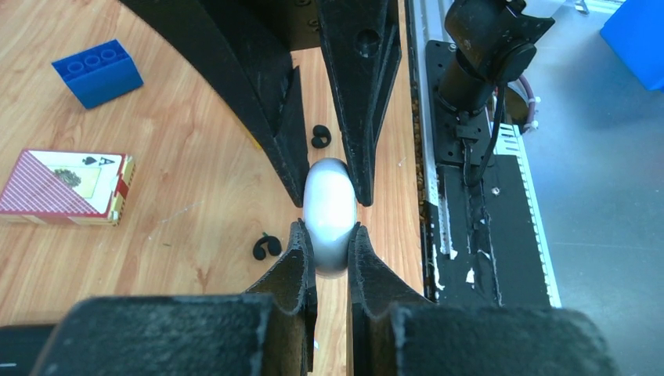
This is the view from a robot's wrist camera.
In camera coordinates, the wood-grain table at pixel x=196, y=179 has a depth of 339 millimeters.
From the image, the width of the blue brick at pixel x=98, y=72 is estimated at 64 millimeters.
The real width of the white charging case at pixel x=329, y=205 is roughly 22 millimeters.
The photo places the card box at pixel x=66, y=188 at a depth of 296 millimeters.
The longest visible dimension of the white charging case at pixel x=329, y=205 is 51 millimeters.
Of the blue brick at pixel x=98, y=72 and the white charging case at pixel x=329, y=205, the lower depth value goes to the white charging case.
